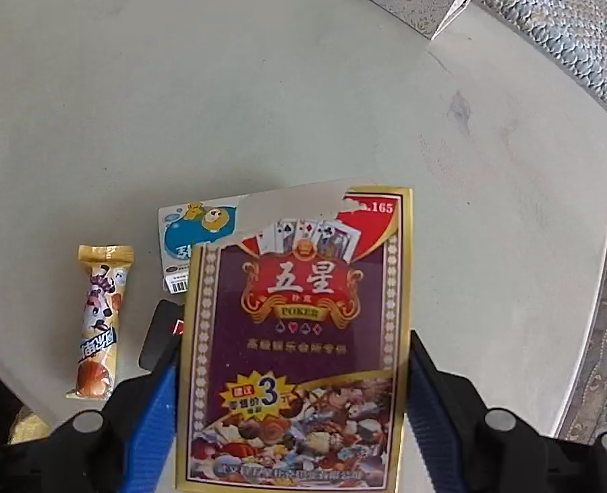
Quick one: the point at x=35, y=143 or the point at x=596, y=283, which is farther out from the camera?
the point at x=596, y=283
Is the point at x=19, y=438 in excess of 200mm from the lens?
yes
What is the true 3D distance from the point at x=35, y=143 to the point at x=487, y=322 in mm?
approx. 418mm
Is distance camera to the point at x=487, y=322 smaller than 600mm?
yes
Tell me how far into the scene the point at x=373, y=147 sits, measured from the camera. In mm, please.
approx. 357mm
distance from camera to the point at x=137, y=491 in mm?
approx. 68mm
